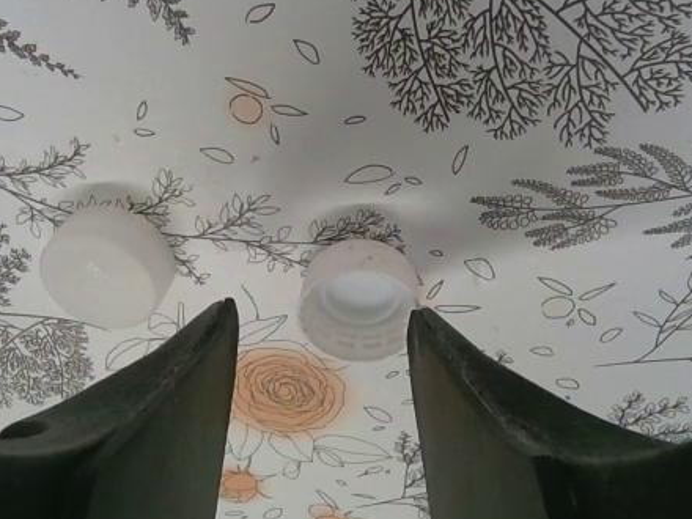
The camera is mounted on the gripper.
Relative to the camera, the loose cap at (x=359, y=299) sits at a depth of 17 centimetres.
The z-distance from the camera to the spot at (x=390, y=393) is 19 centimetres.
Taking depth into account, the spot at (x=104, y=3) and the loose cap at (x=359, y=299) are 9 centimetres apart.
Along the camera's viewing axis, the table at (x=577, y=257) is 15 centimetres out.
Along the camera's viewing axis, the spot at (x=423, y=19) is 12 centimetres out.
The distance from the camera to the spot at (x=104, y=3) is 13 centimetres.
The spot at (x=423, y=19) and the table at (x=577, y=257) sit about 7 centimetres from each other.
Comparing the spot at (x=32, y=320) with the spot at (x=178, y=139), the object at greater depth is the spot at (x=32, y=320).
